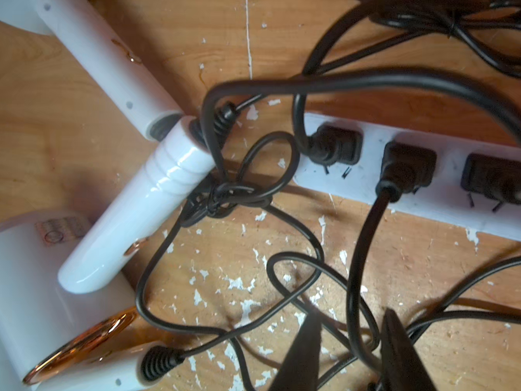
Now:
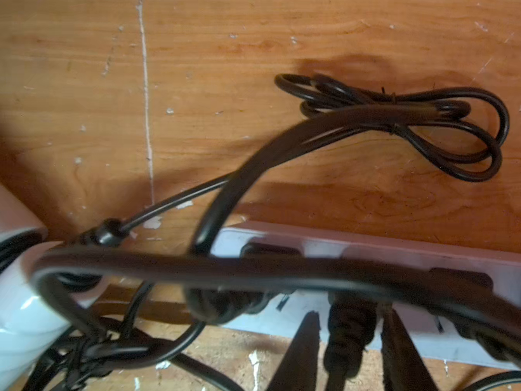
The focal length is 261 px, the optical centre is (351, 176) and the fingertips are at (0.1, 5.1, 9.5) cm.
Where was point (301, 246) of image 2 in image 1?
[362, 130]
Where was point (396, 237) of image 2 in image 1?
[443, 134]
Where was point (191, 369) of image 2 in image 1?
[280, 216]
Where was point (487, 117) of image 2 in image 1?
out of view
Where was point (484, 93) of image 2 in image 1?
out of view
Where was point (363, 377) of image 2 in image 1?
[405, 246]
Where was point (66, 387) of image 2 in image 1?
[207, 210]
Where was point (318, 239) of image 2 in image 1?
[375, 125]
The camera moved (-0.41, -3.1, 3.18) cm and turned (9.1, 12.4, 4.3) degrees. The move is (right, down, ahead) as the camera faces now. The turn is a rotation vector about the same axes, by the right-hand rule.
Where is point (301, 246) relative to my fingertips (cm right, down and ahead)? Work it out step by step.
Same point in image 1: (362, 130)
Lens distortion: small, but non-square pixels can throw off triangulation
Depth by eye ≈ 12.7 cm
Right of the camera ≈ -2.4 cm
Down from the camera ≈ 3.1 cm
Offset = (right, down, depth) − fingertips = (-2.4, 3.1, 12.7) − (0.1, 5.1, 9.5) = (-2.5, -2.0, 3.2) cm
Would the fingertips close on that exact spot? no
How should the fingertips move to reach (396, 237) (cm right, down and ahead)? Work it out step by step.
Same point in image 1: (443, 134)
Lens distortion: small, but non-square pixels can throw off triangulation
Depth by eye ≈ 14.7 cm
Right of the camera ≈ 2.5 cm
Down from the camera ≈ 3.2 cm
Offset = (right, down, depth) − fingertips = (2.5, 3.2, 14.7) − (0.1, 5.1, 9.5) = (2.4, -1.9, 5.2) cm
Would the fingertips close on that exact spot? no
